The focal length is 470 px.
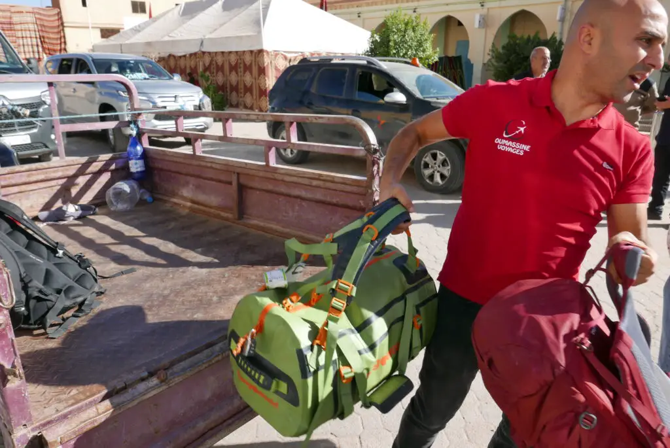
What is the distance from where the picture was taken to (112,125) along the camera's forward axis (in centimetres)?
400

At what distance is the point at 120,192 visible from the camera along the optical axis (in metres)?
3.93

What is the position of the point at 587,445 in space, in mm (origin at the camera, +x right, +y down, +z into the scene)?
(574, 502, 1077)

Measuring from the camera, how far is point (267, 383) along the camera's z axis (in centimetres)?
150

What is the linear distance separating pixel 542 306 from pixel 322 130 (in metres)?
7.30

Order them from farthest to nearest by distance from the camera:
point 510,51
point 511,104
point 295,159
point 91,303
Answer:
1. point 510,51
2. point 295,159
3. point 91,303
4. point 511,104

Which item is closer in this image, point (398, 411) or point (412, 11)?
point (398, 411)

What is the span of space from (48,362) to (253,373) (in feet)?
3.11

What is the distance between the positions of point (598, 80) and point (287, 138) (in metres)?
1.81

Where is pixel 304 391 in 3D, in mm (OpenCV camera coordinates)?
(-91, 502, 1421)

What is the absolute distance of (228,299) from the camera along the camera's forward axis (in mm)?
2467

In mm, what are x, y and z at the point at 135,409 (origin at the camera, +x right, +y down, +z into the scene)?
(-715, 665, 1697)

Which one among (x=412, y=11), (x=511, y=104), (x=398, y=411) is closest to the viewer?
(x=511, y=104)

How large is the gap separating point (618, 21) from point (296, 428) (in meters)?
1.52

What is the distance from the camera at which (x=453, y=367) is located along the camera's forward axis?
1787 mm

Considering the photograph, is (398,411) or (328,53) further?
(328,53)

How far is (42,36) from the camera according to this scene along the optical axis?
25.2 meters

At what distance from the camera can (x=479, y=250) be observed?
1.72 metres

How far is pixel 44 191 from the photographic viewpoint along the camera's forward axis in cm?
361

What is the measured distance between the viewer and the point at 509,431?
1.82 meters

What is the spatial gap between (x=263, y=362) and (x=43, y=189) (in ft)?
9.66

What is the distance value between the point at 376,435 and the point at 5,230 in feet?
7.44

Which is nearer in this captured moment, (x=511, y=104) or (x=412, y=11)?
(x=511, y=104)
